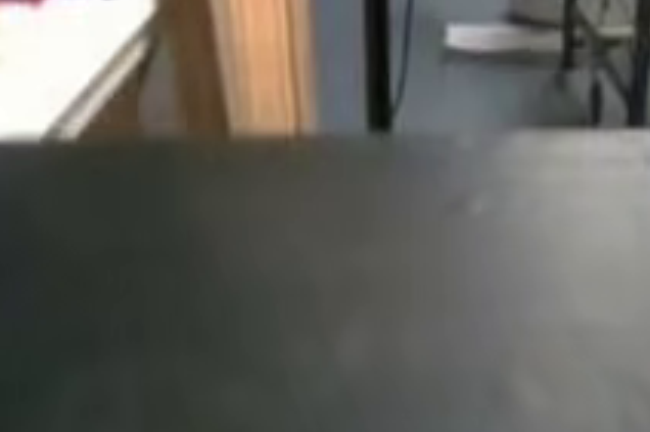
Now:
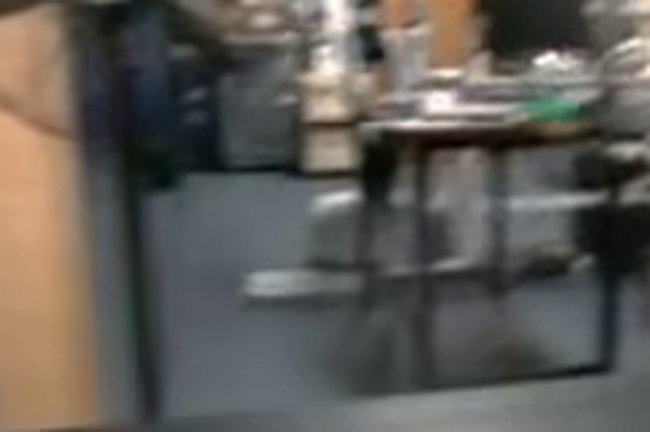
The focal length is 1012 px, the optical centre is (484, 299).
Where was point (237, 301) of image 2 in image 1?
[435, 53]
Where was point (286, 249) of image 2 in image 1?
[484, 2]
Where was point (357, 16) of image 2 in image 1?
out of view
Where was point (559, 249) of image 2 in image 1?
out of view
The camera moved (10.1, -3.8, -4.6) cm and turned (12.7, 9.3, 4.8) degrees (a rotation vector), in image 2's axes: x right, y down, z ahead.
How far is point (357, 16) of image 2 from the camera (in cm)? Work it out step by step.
Same point in image 1: out of view, so can't triangulate
Depth ≈ 431.1 cm
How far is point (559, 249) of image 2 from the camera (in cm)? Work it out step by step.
Same point in image 1: out of view, so can't triangulate
Depth ≈ 419.7 cm
